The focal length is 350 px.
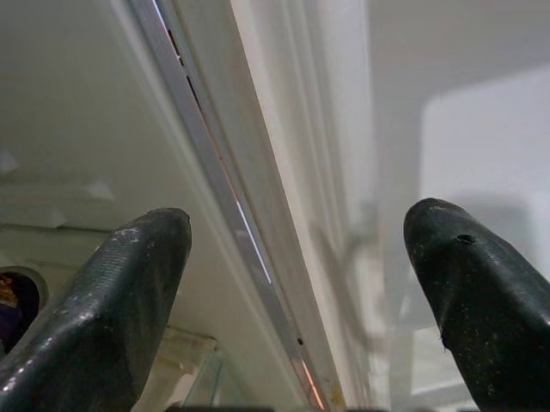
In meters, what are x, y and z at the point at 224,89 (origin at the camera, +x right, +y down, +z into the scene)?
(-0.028, -0.062, 0.179)

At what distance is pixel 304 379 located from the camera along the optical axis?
1.447 feet

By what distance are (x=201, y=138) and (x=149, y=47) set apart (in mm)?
57

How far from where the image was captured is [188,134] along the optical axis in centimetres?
21.3

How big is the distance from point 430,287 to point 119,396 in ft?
0.24

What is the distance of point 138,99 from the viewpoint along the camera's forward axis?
7.89 inches

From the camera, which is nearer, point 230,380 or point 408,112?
point 408,112

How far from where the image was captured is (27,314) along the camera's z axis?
0.23m

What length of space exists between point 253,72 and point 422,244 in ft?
0.40

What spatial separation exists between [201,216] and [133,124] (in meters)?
0.08

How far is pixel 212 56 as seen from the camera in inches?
6.61

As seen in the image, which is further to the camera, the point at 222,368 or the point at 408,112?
the point at 222,368

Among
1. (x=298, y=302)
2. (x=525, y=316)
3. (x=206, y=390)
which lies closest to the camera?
(x=525, y=316)

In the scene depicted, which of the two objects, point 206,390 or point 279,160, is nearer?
point 279,160

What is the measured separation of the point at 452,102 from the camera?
0.20m

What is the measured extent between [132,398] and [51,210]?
319 millimetres

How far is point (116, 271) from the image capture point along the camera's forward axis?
0.06 meters

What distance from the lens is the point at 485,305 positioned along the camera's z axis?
2.58 inches

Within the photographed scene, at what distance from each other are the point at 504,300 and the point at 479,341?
13 mm

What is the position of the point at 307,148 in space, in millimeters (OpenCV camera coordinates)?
(16, -34, 196)

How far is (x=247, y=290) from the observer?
324 mm

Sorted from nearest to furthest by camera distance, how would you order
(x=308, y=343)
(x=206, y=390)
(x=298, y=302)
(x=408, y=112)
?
(x=408, y=112), (x=298, y=302), (x=308, y=343), (x=206, y=390)

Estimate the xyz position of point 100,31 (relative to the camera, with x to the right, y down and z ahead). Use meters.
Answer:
(-0.092, -0.091, 0.174)
